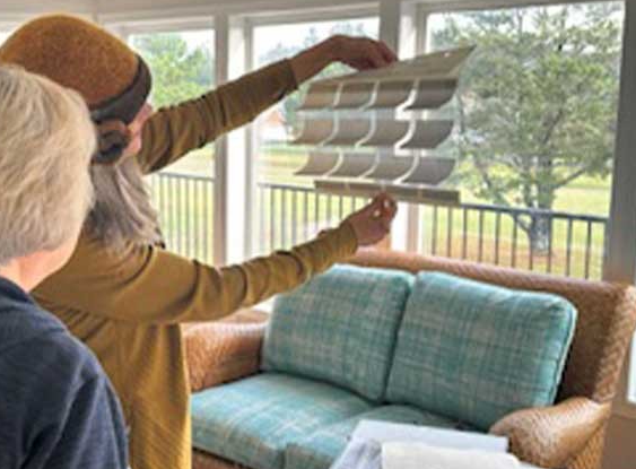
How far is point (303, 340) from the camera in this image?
3.05 metres

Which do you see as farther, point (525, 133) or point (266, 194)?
point (266, 194)

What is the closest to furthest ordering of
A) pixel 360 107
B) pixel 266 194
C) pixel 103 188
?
pixel 103 188 < pixel 360 107 < pixel 266 194

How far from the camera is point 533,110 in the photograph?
9.98ft

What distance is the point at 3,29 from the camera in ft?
14.7

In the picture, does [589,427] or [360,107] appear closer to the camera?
[360,107]

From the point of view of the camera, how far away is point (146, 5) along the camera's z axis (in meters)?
4.17

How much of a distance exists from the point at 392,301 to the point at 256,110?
1.31 m

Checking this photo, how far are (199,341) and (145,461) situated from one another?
173 cm

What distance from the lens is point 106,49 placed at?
1227 mm

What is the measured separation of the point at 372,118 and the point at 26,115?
94 cm

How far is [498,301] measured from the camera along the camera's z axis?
2.67 meters

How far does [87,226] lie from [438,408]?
1.75 meters

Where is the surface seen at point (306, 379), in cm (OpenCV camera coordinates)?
(-4, 55, 304)

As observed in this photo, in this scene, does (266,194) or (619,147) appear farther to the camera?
(266,194)

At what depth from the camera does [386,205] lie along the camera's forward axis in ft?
5.15

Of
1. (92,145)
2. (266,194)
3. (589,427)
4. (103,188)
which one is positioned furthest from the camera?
(266,194)

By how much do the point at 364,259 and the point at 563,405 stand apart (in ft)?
3.41

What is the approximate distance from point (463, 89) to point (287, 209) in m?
1.23

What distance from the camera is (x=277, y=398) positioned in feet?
9.21

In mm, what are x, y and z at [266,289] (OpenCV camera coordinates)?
(-93, 99, 1433)

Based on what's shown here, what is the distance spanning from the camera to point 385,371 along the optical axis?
2.85 meters

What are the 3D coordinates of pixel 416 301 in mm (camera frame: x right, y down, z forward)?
(346, 235, 2838)
